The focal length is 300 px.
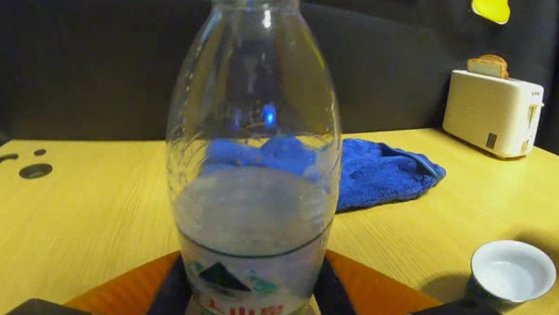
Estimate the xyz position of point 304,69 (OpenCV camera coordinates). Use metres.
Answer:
(0.008, -0.029, 0.086)

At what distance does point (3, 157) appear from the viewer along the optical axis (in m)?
0.325

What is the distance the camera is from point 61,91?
0.355 metres

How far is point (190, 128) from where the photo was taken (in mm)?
89

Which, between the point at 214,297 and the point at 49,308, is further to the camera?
the point at 214,297

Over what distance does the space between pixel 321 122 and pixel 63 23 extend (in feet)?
1.360

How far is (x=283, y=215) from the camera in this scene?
94mm

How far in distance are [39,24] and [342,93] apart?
0.504 metres

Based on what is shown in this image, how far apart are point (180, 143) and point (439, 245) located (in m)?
0.277

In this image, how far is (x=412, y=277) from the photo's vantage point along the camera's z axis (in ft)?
0.723

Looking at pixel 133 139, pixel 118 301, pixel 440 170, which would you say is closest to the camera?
pixel 118 301

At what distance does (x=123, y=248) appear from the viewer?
0.228m

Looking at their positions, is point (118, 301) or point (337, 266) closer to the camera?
point (118, 301)

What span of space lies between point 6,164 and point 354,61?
59.2cm

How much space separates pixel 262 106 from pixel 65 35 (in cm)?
40.4

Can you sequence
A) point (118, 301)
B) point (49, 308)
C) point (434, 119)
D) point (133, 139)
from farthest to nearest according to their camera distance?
point (434, 119) > point (133, 139) > point (118, 301) > point (49, 308)

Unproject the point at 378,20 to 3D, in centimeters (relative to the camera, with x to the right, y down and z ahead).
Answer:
(17.0, -24.6, 42.5)

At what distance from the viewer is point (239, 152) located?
0.087 m

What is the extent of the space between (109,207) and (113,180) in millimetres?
66

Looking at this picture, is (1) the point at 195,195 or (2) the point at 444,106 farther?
(2) the point at 444,106

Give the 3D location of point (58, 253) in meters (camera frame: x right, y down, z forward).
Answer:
(-0.189, 0.105, 0.198)

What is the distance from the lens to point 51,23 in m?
0.285

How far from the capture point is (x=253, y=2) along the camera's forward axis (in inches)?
3.10
